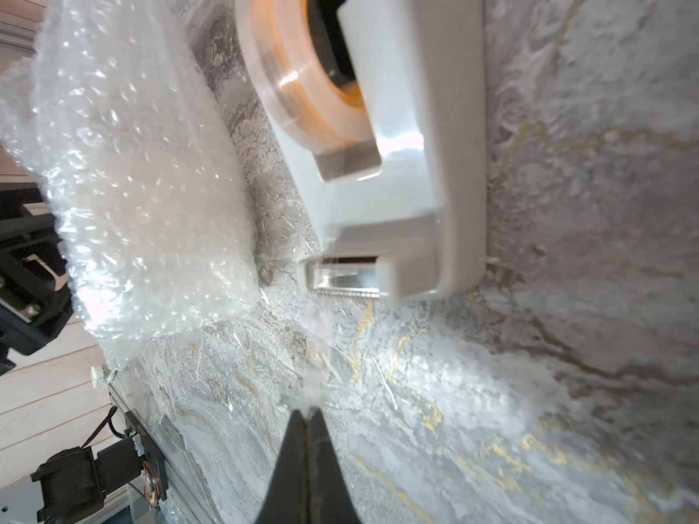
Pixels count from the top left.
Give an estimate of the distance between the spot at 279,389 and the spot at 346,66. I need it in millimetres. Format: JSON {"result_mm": 180}
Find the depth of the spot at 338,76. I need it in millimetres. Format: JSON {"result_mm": 78}
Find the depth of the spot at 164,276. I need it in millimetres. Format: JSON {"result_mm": 124}
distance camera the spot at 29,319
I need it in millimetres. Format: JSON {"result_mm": 133}
